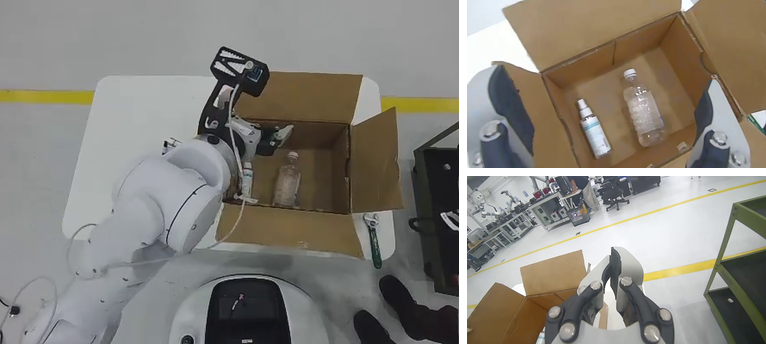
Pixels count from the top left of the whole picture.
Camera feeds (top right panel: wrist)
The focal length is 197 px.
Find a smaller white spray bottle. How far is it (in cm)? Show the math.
Location: (594, 128)
Edge pixels: (580, 99), (603, 154)
Span in pixels = √((603 - 580)² + (154 - 99)²) = 60 px
True span ≈ 13.7 cm
Distance from the camera = focal length × true span / span in pixels = 197 × 13.7 / 60 = 45.0 cm
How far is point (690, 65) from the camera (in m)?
0.440
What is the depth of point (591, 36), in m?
0.360
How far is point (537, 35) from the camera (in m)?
0.325
